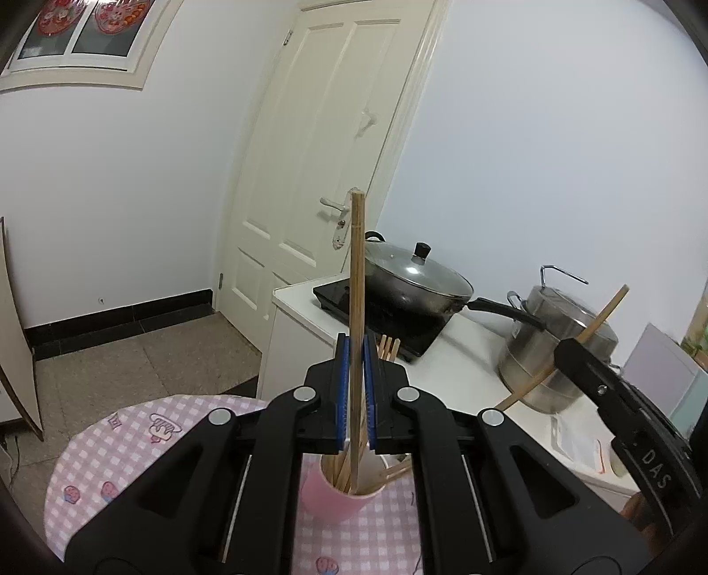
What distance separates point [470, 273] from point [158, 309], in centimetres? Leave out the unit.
168.8
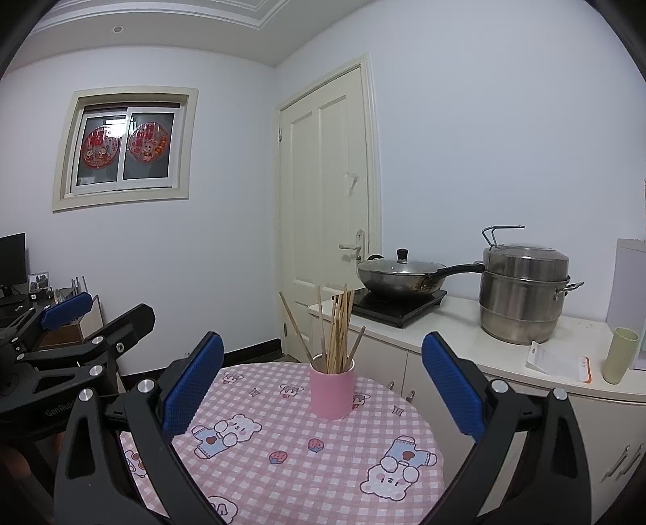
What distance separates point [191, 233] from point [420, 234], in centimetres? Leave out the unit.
141.6
